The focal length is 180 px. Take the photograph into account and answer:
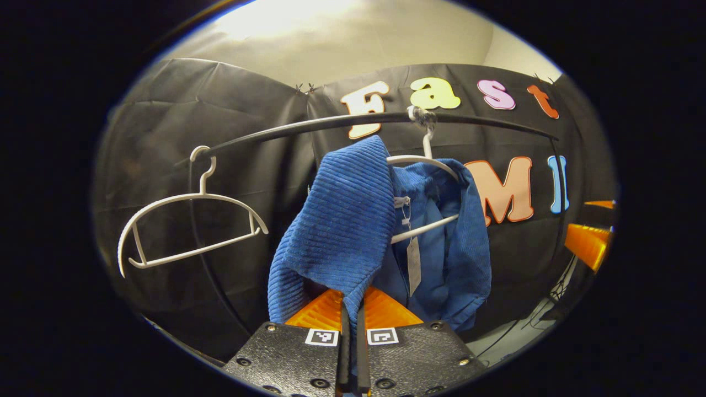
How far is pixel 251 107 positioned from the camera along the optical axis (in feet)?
2.053

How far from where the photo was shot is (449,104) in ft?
2.046

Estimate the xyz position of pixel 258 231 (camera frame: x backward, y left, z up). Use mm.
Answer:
(-392, 237, -88)

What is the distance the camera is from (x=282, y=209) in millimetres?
769

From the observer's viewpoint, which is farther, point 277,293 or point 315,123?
point 315,123

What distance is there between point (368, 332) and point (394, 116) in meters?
0.260

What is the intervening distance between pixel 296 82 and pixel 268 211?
1135 mm

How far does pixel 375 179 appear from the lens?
0.126m

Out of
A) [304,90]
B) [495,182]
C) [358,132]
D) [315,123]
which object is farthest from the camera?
[304,90]

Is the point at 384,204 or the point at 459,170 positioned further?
the point at 459,170

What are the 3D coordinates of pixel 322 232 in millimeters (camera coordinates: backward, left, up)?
(-110, 19, -23)

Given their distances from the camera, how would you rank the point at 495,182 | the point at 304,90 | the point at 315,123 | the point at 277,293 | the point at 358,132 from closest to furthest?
the point at 277,293 < the point at 315,123 < the point at 495,182 < the point at 358,132 < the point at 304,90

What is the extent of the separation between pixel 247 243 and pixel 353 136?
76.6 centimetres

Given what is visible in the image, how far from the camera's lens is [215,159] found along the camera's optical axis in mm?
250

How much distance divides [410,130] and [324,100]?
670 millimetres

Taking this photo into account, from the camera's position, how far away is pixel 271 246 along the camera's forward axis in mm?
673

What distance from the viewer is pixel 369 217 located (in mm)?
121

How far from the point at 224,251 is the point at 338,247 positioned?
58.1 cm

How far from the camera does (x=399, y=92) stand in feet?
2.454

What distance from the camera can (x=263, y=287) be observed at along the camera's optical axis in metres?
0.572

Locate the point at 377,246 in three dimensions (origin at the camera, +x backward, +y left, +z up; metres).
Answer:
(-0.119, -0.017, -0.036)

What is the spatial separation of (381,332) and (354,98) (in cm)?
109.7

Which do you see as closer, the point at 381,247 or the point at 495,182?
the point at 381,247
